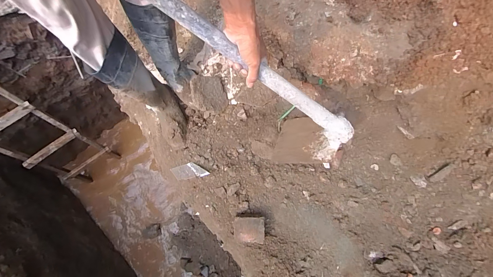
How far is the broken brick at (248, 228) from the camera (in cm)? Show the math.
Endpoints: (233, 230), (264, 230)
Actual size ~ 11.1 cm
Size in pixels = 264 - 233 = 31 px
Focal length ~ 240 px
Depth = focal length * actual size / size in pixels = 240 * 11.1 / 31 = 85.9 cm
